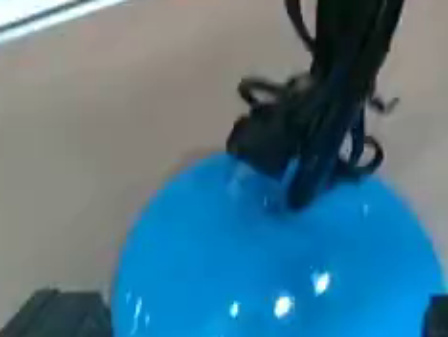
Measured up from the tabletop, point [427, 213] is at 0 centimeters.
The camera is 31 centimeters above the tabletop.
